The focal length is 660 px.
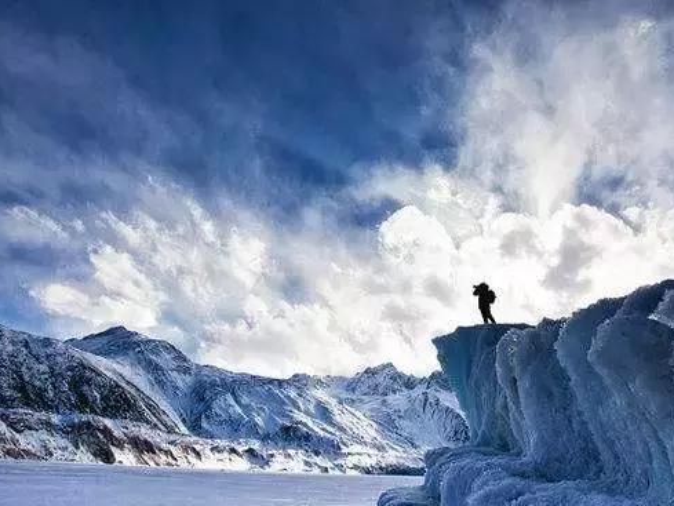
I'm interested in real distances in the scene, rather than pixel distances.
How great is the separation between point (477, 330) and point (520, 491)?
16574mm

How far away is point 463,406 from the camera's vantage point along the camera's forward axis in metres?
35.7

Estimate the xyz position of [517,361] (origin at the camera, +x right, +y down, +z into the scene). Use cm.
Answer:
(477, 288, 1717)

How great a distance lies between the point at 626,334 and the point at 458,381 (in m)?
25.3

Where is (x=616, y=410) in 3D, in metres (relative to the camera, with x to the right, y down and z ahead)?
(5.29, 2.97, 12.19)

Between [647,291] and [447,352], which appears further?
[447,352]

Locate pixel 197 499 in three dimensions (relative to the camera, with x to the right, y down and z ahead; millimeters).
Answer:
(-9946, 17717, 47860)

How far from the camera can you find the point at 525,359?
16846mm

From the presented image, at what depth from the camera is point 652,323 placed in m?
9.68

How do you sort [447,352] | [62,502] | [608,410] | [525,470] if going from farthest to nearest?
[62,502]
[447,352]
[525,470]
[608,410]

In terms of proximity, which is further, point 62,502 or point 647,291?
point 62,502

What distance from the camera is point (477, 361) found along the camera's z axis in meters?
28.9

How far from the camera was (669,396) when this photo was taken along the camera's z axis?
31.7ft

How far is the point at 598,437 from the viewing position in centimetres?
1332

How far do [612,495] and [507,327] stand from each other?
1687cm

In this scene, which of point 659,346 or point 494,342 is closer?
point 659,346

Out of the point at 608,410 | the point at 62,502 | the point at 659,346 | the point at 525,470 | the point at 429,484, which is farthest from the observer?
the point at 62,502

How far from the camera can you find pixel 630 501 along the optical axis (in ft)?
33.1

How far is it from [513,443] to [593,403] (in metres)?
11.5

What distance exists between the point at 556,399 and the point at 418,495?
43.7 feet

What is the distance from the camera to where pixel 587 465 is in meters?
14.8

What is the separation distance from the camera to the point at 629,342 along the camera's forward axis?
9851 mm

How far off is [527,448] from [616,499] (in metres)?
8.15
